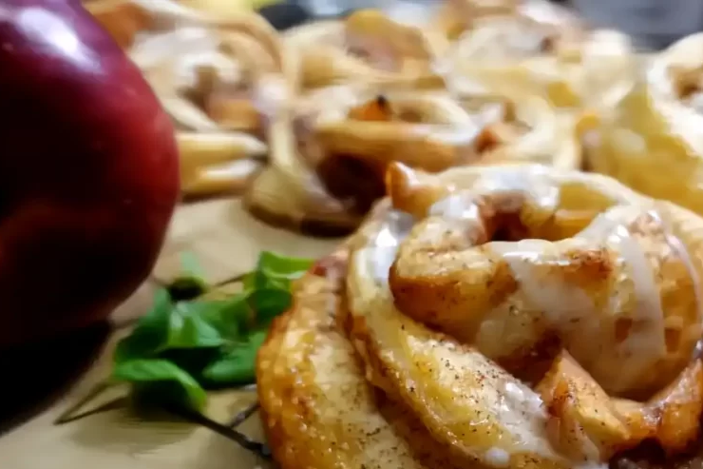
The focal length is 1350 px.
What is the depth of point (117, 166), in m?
0.215
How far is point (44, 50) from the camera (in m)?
0.206
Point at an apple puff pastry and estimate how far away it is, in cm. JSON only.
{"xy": [522, 384], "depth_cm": 18.8}
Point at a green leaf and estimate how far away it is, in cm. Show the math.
Location: (161, 381)
Endpoints: (115, 365), (206, 399)
Size in pixels = sqrt((206 - 115)^2 + (399 - 365)^2) = 97 px
Physical size ≈ 1.5 cm
Distance = focal length * physical size / size in pixels = 1350 * 1.5 / 97 = 20.9 cm
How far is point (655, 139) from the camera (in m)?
0.256
